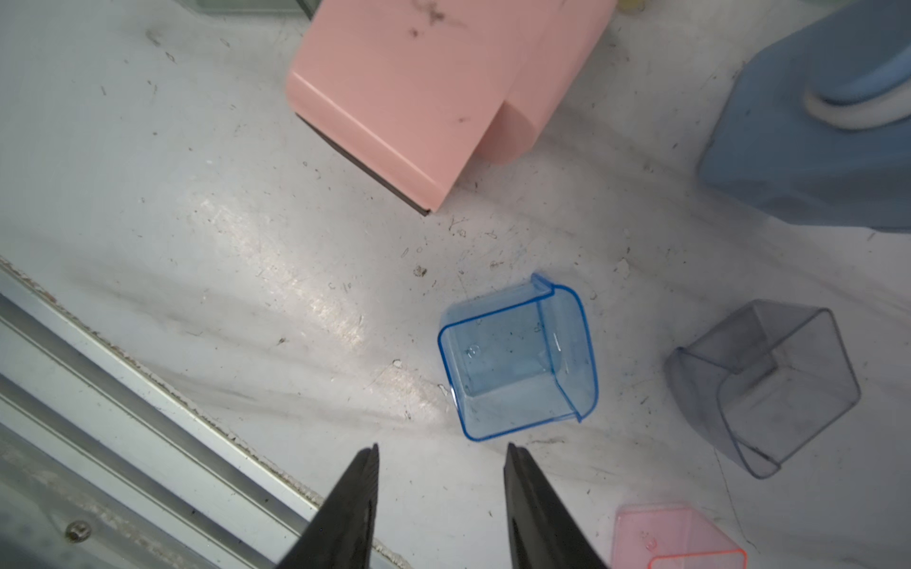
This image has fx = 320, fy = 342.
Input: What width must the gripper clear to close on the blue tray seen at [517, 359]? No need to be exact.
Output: That'd be about 7 centimeters.
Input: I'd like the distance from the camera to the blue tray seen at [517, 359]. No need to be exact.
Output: The camera is 15 centimeters from the blue tray seen at [517, 359].
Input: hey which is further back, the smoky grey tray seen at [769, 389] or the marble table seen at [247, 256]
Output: The smoky grey tray, I'd say.
